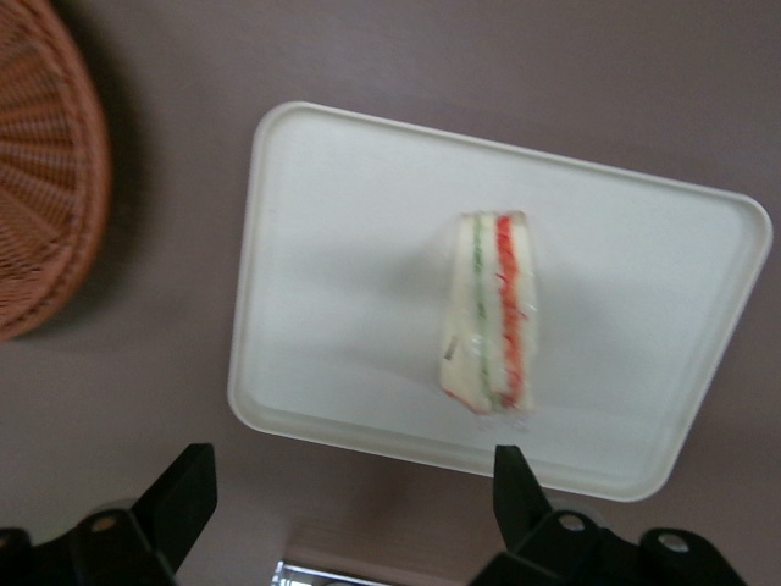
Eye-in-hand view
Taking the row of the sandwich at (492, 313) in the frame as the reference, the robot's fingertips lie below it.
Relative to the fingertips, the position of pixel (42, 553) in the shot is lower.
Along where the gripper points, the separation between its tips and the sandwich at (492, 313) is 19 centimeters.
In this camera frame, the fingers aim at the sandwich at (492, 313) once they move up.
